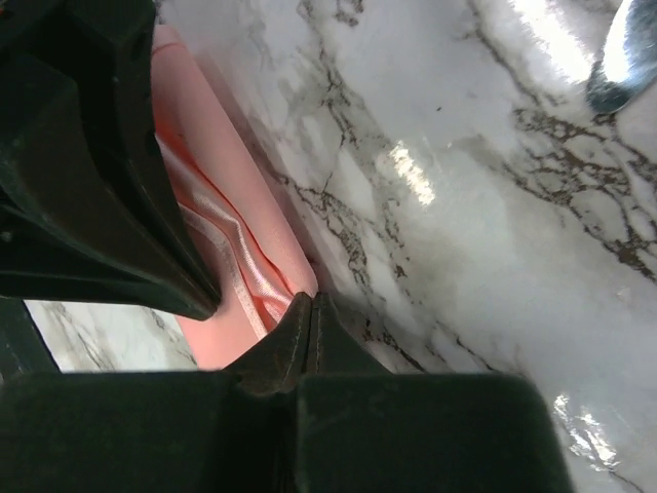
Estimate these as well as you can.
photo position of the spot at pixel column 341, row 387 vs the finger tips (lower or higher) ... lower
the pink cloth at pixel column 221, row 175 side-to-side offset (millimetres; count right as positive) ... -35
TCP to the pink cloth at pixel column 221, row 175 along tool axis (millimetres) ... 38
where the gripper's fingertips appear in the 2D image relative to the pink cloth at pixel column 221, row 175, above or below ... below
